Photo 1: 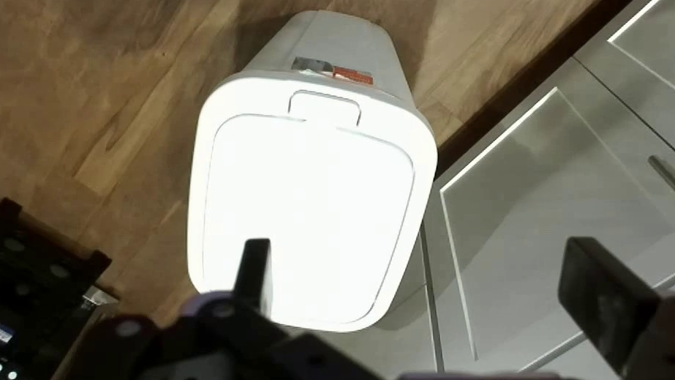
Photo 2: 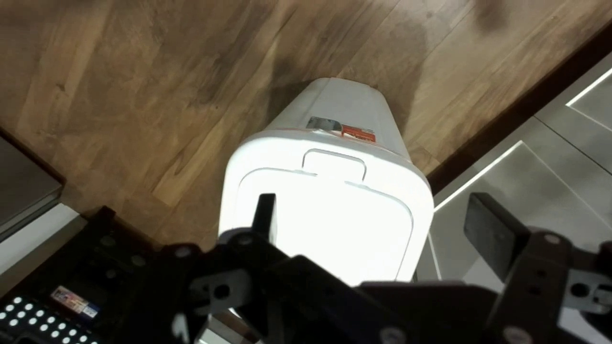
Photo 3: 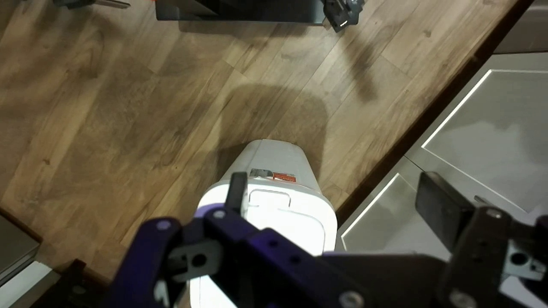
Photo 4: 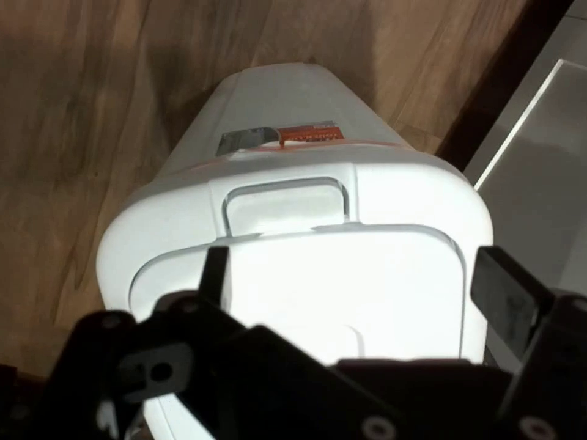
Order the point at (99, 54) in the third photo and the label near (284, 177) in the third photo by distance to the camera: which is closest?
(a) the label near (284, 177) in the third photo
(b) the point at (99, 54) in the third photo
(a)
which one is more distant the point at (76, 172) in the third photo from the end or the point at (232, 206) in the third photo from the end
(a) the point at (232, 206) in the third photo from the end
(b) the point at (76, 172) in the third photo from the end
(b)
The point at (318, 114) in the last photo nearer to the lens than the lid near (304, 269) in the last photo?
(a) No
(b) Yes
(a)
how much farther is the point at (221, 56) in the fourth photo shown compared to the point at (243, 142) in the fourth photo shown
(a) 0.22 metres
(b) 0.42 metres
(b)
